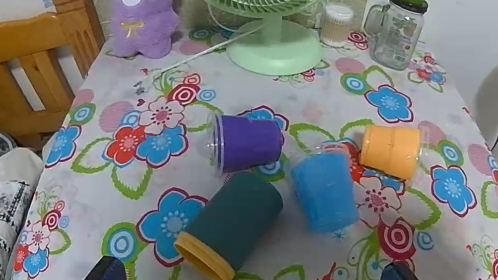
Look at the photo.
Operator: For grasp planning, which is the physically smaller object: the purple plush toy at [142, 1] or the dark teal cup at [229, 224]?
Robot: the dark teal cup
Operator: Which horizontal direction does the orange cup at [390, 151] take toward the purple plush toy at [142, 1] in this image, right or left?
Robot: left
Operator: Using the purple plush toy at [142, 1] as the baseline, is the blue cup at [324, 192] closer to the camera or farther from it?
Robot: closer
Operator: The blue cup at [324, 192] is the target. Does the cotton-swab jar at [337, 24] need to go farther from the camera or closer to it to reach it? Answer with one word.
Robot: closer
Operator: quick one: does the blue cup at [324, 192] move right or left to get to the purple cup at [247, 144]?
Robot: left
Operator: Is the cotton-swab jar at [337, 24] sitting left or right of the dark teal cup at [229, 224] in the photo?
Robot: right
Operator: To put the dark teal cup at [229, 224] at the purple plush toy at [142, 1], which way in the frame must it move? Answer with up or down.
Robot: up
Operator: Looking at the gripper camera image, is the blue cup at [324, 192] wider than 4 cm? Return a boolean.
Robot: true
